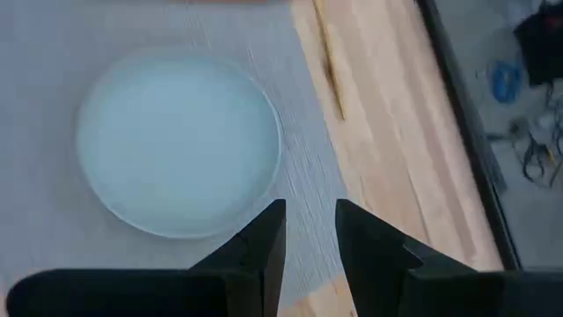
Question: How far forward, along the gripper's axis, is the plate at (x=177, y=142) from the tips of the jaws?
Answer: Roughly 0.195 meters

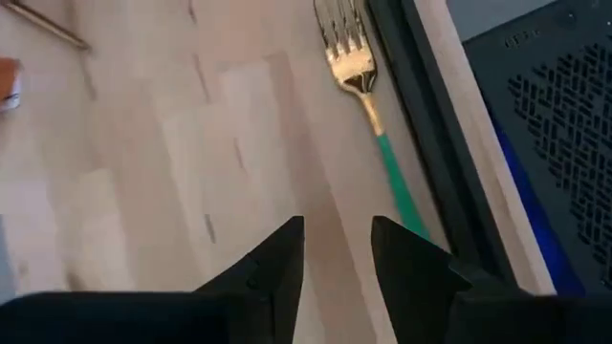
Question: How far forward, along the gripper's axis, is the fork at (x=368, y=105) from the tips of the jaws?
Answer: Roughly 0.081 meters

